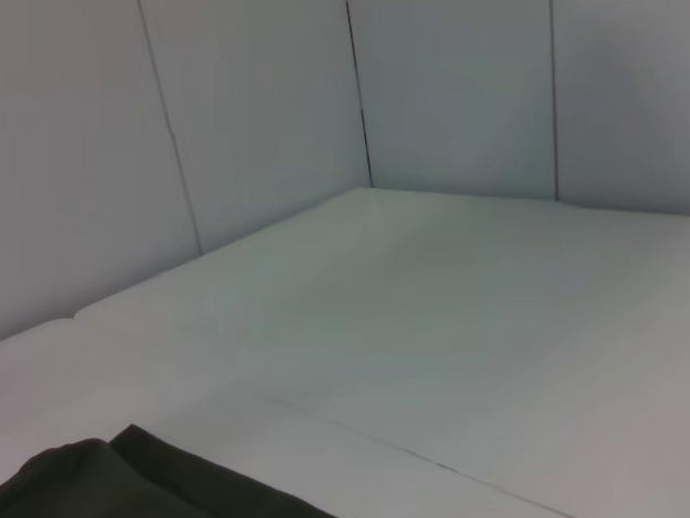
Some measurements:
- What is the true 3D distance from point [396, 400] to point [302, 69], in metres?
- Looks like 0.675 m.
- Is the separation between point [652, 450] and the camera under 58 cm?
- Yes
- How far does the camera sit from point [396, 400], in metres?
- It's roughly 0.561 m from the lens.
